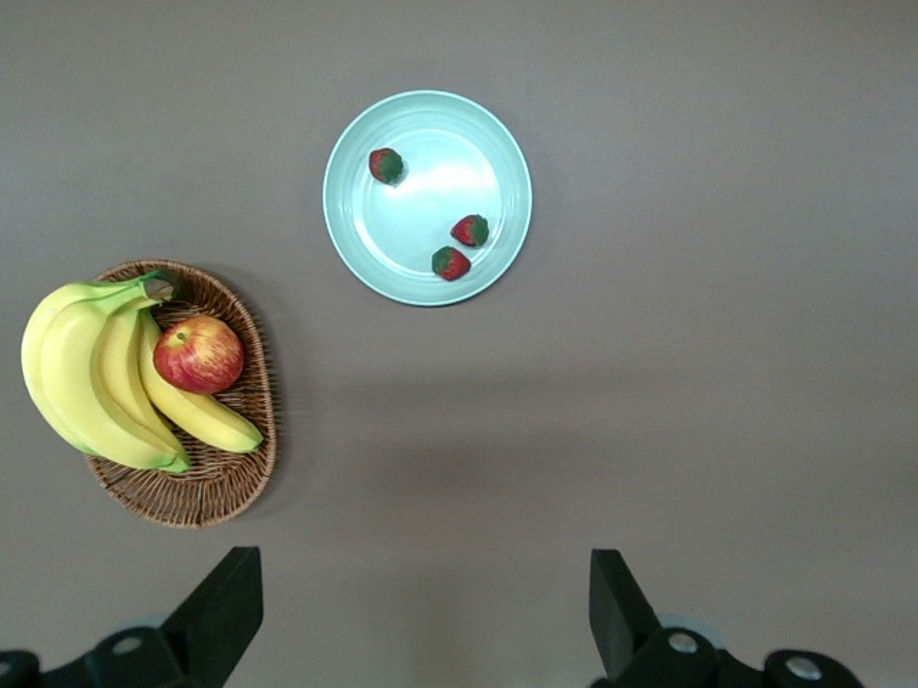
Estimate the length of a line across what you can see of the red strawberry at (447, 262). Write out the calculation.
Actual size ≈ 3.3 cm
Edge pixels: (436, 251), (461, 275)
Size in pixels = √((461 − 436)² + (275 − 251)²) = 35 px
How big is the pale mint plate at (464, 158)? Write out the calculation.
Actual size ≈ 20.0 cm
Edge pixels: (427, 91), (427, 306)
Size in pixels = 306 − 91 = 215 px
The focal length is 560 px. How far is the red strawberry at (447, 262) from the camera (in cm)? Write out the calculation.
Depth = focal length × actual size / size in pixels = 560 × 3.3 / 35 = 52.8 cm
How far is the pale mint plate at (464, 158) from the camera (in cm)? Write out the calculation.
Depth = focal length × actual size / size in pixels = 560 × 20.0 / 215 = 52.1 cm
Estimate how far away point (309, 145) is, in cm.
54.3
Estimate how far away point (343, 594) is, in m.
0.625
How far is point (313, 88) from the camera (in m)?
0.534
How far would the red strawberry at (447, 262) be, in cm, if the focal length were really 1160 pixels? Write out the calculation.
Depth = focal length × actual size / size in pixels = 1160 × 3.3 / 35 = 109.4 cm
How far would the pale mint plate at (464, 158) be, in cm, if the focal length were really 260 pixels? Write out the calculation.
Depth = focal length × actual size / size in pixels = 260 × 20.0 / 215 = 24.2 cm
